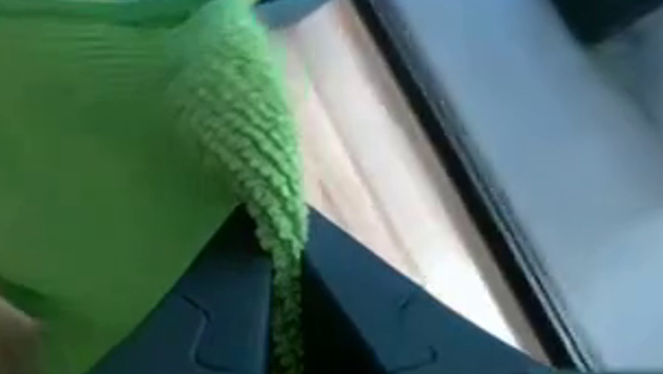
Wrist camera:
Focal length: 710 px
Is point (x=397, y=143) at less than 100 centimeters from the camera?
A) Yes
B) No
A) Yes
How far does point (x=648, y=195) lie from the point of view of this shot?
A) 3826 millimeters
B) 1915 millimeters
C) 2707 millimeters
C) 2707 millimeters
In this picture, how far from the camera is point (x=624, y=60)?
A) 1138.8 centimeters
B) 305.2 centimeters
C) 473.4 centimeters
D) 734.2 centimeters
B) 305.2 centimeters
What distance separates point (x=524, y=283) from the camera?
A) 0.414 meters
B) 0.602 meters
B) 0.602 meters
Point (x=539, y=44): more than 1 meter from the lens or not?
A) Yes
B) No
A) Yes
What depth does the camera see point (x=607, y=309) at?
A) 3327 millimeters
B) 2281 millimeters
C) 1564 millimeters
B) 2281 millimeters
